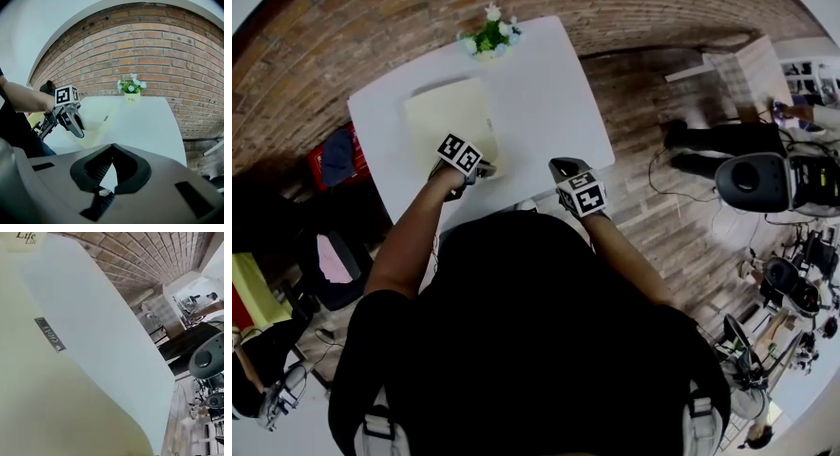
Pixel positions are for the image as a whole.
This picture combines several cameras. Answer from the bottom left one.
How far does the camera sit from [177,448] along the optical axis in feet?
4.862

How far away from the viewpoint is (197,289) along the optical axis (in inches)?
120.09

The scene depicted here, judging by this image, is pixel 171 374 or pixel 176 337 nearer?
pixel 171 374

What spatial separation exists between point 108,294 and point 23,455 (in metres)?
0.401

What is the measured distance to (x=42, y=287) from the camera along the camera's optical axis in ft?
0.785

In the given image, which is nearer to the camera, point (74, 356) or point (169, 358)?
point (74, 356)

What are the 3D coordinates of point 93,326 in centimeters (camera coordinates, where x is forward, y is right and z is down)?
(28.3, -3.6, -3.4)

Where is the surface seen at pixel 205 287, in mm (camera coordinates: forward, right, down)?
(2890, 2050, -1449)

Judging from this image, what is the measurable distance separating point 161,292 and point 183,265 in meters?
0.720

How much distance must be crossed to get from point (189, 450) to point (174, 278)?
2.931 metres

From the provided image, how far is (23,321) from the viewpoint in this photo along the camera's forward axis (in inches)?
7.30

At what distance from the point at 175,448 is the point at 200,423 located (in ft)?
4.075

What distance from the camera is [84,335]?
250 mm

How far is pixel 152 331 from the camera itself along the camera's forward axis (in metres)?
2.586

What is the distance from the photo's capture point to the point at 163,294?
51.85 inches

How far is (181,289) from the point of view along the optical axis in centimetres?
239.2

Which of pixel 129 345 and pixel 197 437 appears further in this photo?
pixel 197 437
